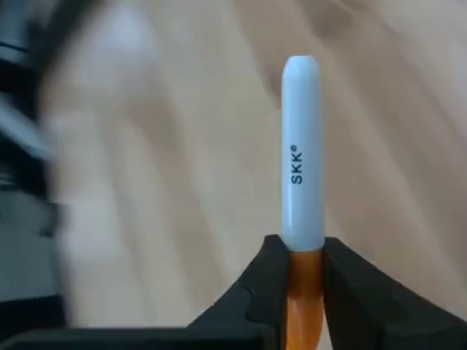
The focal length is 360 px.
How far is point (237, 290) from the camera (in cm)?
7.2
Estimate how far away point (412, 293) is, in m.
0.070
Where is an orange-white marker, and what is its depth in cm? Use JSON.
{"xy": [303, 211], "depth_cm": 9.8}
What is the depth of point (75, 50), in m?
0.435
